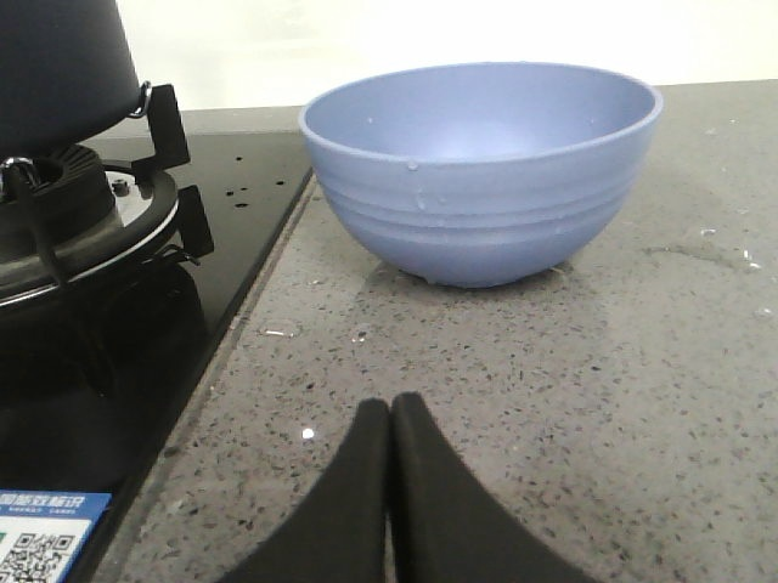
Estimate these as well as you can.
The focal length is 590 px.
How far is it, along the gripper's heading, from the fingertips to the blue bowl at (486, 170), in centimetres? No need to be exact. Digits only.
9
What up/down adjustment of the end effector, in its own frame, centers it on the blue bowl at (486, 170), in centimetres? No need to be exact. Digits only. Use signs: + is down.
-4
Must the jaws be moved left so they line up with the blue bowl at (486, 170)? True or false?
False
